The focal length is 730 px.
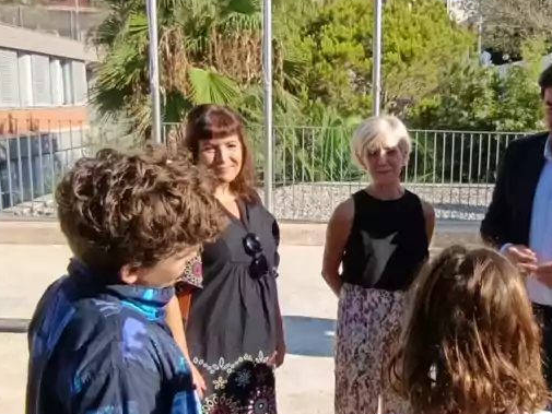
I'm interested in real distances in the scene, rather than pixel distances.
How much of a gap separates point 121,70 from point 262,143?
2469 millimetres

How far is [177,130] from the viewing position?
9680 mm

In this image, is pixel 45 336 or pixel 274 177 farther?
pixel 274 177

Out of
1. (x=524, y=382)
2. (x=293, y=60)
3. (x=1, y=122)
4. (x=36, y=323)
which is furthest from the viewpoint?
(x=1, y=122)

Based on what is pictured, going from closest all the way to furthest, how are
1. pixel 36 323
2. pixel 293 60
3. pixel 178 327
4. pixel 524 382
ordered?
pixel 524 382
pixel 36 323
pixel 178 327
pixel 293 60

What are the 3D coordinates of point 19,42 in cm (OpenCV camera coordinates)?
(-707, -461, 2207)

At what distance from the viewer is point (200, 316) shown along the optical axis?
262 cm

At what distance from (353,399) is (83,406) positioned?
1615 mm

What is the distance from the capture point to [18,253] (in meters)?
8.68

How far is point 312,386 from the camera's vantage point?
180 inches

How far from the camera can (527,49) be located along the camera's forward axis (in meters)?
15.6

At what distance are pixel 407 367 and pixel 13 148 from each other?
1258 centimetres

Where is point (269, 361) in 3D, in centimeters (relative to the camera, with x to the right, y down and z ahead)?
(-2, 58, 278)

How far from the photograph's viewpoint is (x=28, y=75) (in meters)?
23.4

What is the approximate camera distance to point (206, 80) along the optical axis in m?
11.5

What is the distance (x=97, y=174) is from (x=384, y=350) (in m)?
1.60

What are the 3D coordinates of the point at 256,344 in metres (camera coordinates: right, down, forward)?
(-0.07, 0.51, 2.70)

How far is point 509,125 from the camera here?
13462 millimetres

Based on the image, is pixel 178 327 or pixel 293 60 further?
pixel 293 60

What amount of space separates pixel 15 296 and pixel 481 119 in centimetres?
988

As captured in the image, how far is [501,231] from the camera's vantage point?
2688 millimetres

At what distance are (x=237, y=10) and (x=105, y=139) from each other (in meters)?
2.96

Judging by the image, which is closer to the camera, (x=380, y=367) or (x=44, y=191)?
(x=380, y=367)
